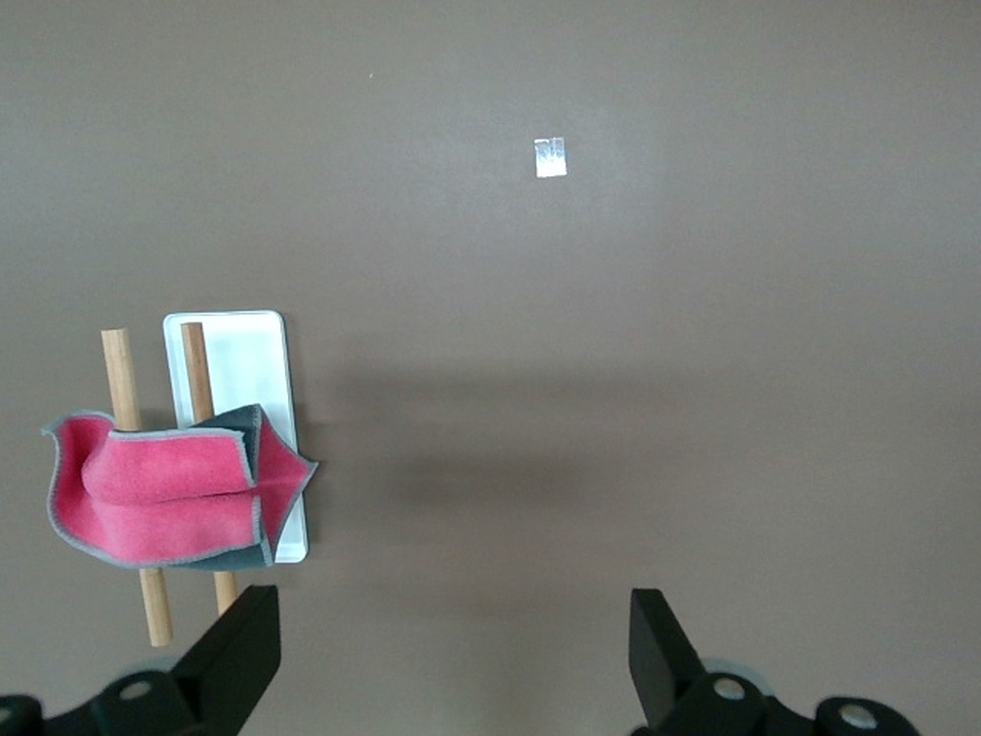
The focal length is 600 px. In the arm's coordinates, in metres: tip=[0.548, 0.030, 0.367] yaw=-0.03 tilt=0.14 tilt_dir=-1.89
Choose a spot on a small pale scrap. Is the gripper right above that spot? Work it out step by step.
Small pale scrap: at (551, 155)
Where the gripper would land: (500, 351)
Error right in the image ≈ 0.045 m
Error up in the image ≈ 0.165 m
Image right, in the arm's axes = (cos(yaw), sin(yaw)) = (cos(-0.03), sin(-0.03)) = (1.000, -0.030)
Image up, in the arm's axes = (-sin(yaw), cos(yaw)) = (0.030, 1.000)
Move = error right × image right + error up × image up = 0.045 × (1.000, -0.030) + 0.165 × (0.030, 1.000) = (0.050, 0.164) m
New position = tip + move = (0.548, 0.030) + (0.050, 0.164) = (0.598, 0.194) m
Length of the move = √(0.050² + 0.164²) = 0.171 m
Lined up (within 0.02 m)? 0.171 ≥ 0.02, so no
